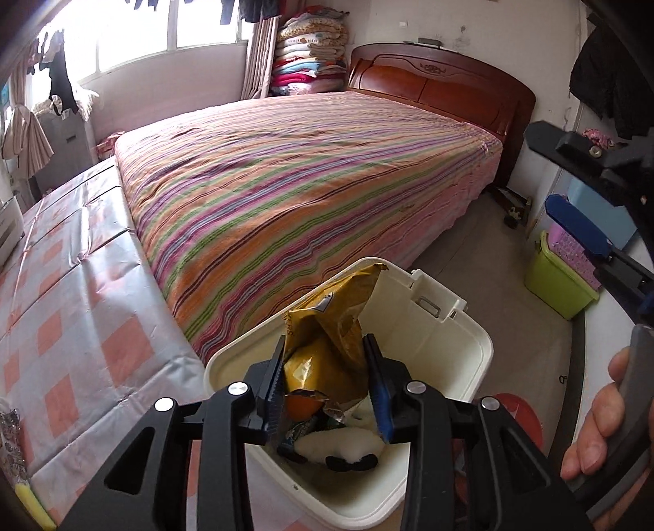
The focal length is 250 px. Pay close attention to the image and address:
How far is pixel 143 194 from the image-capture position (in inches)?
14.63

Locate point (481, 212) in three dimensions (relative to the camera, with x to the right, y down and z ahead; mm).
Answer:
(1017, -429, 1386)

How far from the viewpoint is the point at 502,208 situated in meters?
1.46

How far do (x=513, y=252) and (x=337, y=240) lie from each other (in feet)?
4.15

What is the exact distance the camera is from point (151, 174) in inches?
16.45

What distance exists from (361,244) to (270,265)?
0.21 meters

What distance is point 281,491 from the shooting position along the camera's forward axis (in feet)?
0.38

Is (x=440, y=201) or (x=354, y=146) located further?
(x=440, y=201)

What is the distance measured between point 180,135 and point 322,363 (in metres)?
0.87

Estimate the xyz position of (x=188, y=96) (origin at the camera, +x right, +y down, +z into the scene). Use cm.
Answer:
(-139.2, -182.1, 173.6)

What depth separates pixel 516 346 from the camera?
73.3 cm

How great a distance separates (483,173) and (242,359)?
1434mm

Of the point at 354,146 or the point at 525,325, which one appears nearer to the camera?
the point at 354,146

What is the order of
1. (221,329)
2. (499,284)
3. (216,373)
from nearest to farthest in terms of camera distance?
(216,373) < (221,329) < (499,284)

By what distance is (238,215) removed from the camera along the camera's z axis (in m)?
0.31

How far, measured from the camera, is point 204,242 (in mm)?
270

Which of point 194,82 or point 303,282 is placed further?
point 194,82

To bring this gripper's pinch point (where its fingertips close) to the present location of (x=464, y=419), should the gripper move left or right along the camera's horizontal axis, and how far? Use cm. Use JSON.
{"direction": "right", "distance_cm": 4.5}

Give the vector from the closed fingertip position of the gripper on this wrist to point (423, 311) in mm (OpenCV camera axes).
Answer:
(102, 1, 121)

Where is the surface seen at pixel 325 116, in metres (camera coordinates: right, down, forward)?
(-0.007, -0.618, 0.823)

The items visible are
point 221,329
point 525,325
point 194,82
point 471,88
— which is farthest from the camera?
point 194,82

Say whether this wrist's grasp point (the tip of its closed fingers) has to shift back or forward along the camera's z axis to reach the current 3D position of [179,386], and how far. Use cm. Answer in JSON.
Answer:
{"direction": "forward", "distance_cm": 2.5}

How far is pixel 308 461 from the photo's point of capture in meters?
0.25

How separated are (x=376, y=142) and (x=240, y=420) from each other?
69.1 centimetres

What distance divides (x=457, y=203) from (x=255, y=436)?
3.454 feet

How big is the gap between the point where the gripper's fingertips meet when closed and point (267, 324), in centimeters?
7.9

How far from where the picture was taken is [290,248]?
327 mm
